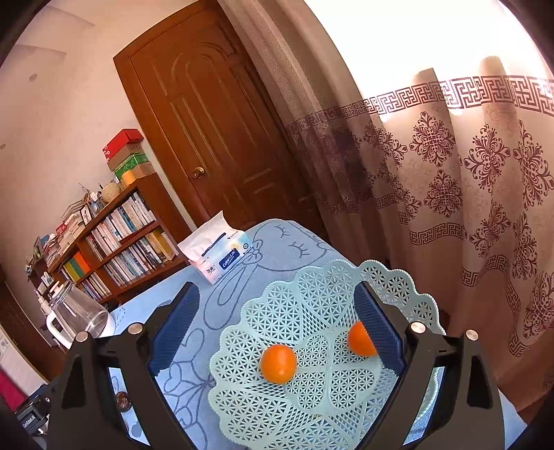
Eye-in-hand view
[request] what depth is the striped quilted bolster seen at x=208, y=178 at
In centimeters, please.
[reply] Not in view.
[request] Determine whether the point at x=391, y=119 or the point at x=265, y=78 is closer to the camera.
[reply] point at x=391, y=119
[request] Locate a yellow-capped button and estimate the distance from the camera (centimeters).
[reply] Not found.
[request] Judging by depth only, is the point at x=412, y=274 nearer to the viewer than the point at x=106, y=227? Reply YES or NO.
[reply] YES.
